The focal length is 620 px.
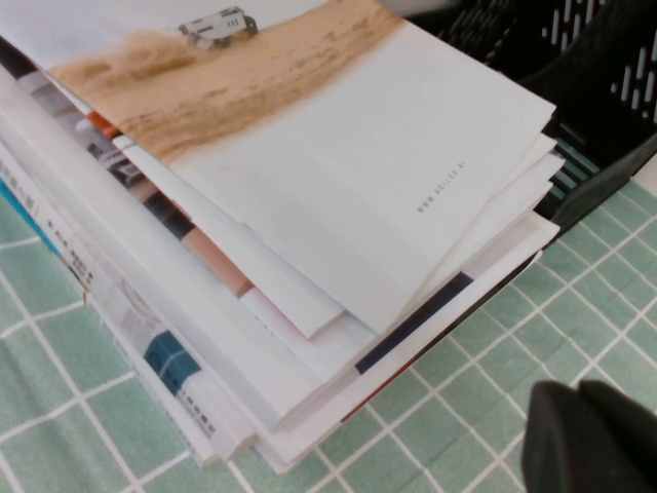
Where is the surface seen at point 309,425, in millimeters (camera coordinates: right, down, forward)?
(-4, 62, 225)

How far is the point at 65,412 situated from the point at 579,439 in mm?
246

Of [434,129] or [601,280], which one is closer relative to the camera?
[434,129]

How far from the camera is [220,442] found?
0.22 metres

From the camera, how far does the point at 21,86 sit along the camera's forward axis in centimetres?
26.9

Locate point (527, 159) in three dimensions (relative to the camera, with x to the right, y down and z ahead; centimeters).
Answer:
(10.7, -4.9, 32.3)

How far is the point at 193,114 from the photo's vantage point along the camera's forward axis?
27.0 centimetres

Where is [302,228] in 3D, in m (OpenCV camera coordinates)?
(-0.007, -0.010, 0.247)

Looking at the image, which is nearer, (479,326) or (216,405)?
(216,405)

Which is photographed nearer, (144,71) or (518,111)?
(144,71)

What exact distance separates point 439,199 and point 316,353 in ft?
0.33

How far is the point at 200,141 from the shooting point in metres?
0.26

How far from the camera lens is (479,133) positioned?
319 mm

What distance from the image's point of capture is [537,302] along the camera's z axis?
413 mm

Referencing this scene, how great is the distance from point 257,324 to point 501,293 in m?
0.23

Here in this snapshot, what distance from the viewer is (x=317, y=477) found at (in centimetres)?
29.2

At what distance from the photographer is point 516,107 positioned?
337mm

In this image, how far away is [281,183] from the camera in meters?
0.26

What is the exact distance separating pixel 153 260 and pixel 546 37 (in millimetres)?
430

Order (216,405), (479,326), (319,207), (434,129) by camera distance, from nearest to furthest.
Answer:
(216,405) < (319,207) < (434,129) < (479,326)

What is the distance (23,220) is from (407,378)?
227mm

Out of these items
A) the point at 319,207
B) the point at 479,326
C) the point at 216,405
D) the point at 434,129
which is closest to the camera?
the point at 216,405

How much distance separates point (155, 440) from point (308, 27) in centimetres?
22.8
